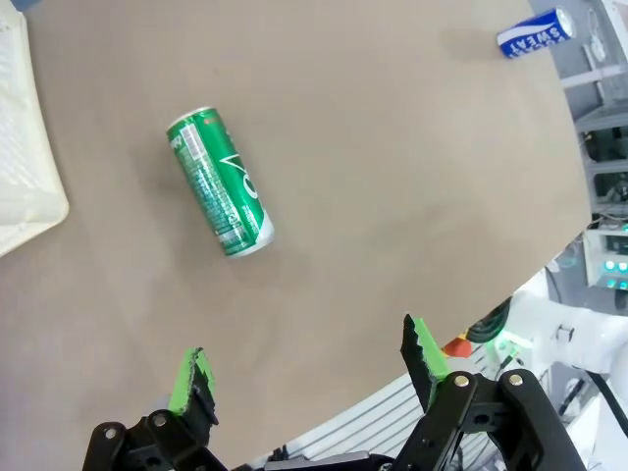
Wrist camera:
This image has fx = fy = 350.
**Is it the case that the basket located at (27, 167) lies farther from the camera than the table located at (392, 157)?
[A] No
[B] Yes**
A

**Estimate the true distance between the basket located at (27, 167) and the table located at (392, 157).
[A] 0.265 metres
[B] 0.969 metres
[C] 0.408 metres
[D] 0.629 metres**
C

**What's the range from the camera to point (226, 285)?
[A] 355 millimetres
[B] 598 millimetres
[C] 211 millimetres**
A

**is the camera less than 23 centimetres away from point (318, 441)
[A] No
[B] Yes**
A

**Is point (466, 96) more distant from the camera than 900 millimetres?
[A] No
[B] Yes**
A

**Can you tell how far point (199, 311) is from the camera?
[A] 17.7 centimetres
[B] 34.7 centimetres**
B

